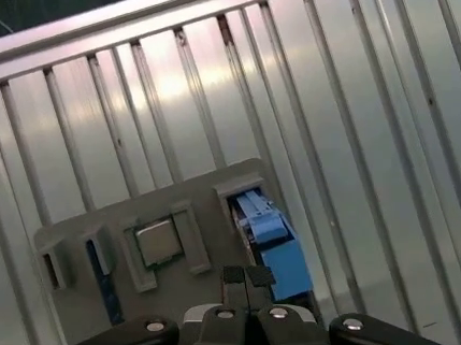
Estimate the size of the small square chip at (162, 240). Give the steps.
True span ≈ 3.2 cm
Edge pixels: (139, 249), (177, 236)
Span in pixels = sqrt((177 - 139)^2 + (249 - 236)^2) = 40 px
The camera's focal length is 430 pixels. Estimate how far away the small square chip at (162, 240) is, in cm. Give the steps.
Distance from the camera = focal length * true span / span in pixels = 430 * 3.2 / 40 = 34.4 cm
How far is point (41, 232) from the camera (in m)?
0.358
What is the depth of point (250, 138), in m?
0.378
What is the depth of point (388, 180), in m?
0.383
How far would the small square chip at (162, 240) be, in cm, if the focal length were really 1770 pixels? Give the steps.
Distance from the camera = focal length * true span / span in pixels = 1770 * 3.2 / 40 = 141.6 cm
